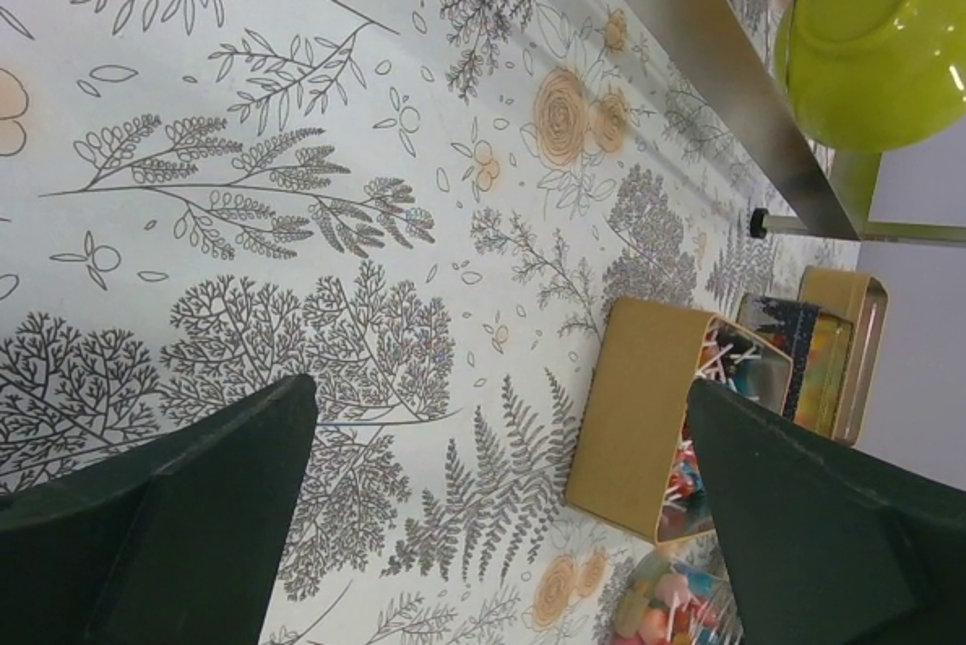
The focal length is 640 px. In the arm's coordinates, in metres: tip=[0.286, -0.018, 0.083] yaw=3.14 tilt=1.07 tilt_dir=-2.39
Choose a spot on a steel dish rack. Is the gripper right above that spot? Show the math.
Steel dish rack: pixel (715, 65)
Spot straight below the gripper: (321, 342)
Gap right in the image: about 0.123 m
Gap up in the image: about 0.085 m
Image right, in the arm's axes = (cos(yaw), sin(yaw)) = (cos(3.14), sin(3.14)) = (-1.000, 0.002)
Image up, in the arm's axes = (-sin(yaw), cos(yaw)) = (-0.002, -1.000)
Move = gap right * image right + gap up * image up = 0.123 * (-1.000, 0.002) + 0.085 * (-0.002, -1.000) = (-0.123, -0.085) m
Target = tip + move = (0.286, -0.018) + (-0.123, -0.085) = (0.163, -0.103) m
Length of the move = sqrt((-0.123)^2 + (-0.085)^2) = 0.150 m
Lined up (within 0.02 m)? 0.150 >= 0.02, so no
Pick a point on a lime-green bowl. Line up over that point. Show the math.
Lime-green bowl: pixel (897, 33)
Spot straight below the gripper: (321, 342)
Gap right in the image: about 0.239 m
Gap up in the image: about 0.109 m
Image right, in the arm's axes = (cos(yaw), sin(yaw)) = (cos(3.14), sin(3.14)) = (-1.000, 0.002)
Image up, in the arm's axes = (-sin(yaw), cos(yaw)) = (-0.002, -1.000)
Move = gap right * image right + gap up * image up = 0.239 * (-1.000, 0.002) + 0.109 * (-0.002, -1.000) = (-0.239, -0.109) m
Target = tip + move = (0.286, -0.018) + (-0.239, -0.109) = (0.047, -0.127) m
Length of the move = sqrt((-0.239)^2 + (-0.109)^2) = 0.263 m
Lined up already (within 0.02 m)? 0.263 >= 0.02, so no
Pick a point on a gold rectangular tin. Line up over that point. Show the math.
Gold rectangular tin: pixel (642, 424)
Spot straight below the gripper: (321, 342)
Gap right in the image: about 0.154 m
Gap up in the image: about -0.070 m
Image right, in the arm's axes = (cos(yaw), sin(yaw)) = (cos(3.14), sin(3.14)) = (-1.000, 0.002)
Image up, in the arm's axes = (-sin(yaw), cos(yaw)) = (-0.002, -1.000)
Move = gap right * image right + gap up * image up = 0.154 * (-1.000, 0.002) + (-0.070) * (-0.002, -1.000) = (-0.154, 0.070) m
Target = tip + move = (0.286, -0.018) + (-0.154, 0.070) = (0.132, 0.052) m
Length of the move = sqrt((-0.154)^2 + 0.070^2) = 0.169 m
Lined up already (within 0.02 m)? 0.169 >= 0.02, so no
